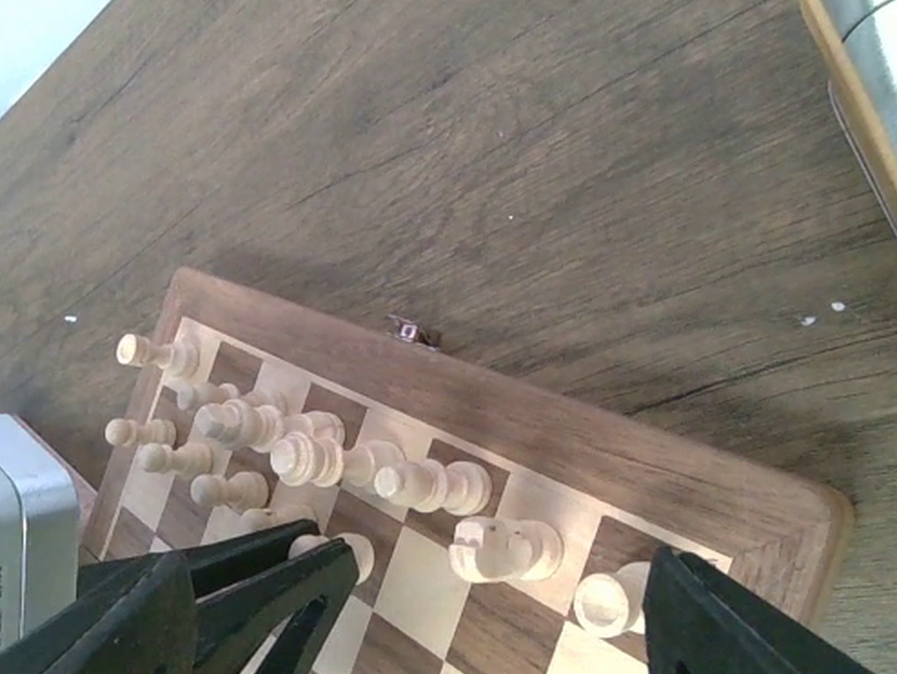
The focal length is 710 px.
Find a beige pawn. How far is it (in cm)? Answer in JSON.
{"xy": [122, 433], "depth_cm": 29.7}
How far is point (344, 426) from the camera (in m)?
0.255
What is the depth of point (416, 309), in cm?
27.8
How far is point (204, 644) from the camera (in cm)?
16.0
